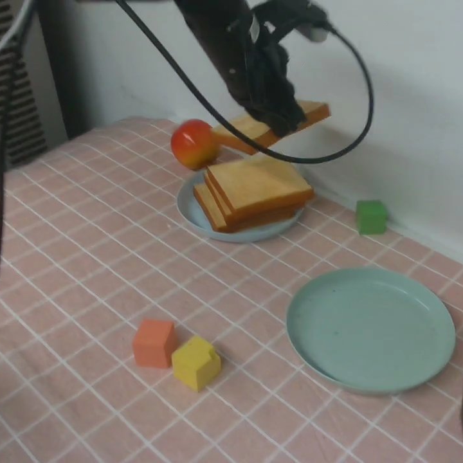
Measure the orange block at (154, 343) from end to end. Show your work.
Physical span ≈ 4.8 cm
Opposite edges: (153, 366), (156, 320)
Span in the image = √((156 - 153)² + (366 - 320)²) = 46 px
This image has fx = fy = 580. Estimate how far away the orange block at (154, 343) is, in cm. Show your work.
Distance = focal length × physical span / span in the image = 580 × 4.8 / 46 = 60.5 cm
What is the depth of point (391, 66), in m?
0.714
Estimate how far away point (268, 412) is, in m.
0.581
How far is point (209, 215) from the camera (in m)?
0.818
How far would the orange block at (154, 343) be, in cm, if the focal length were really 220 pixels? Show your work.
Distance = focal length × physical span / span in the image = 220 × 4.8 / 46 = 23.0 cm
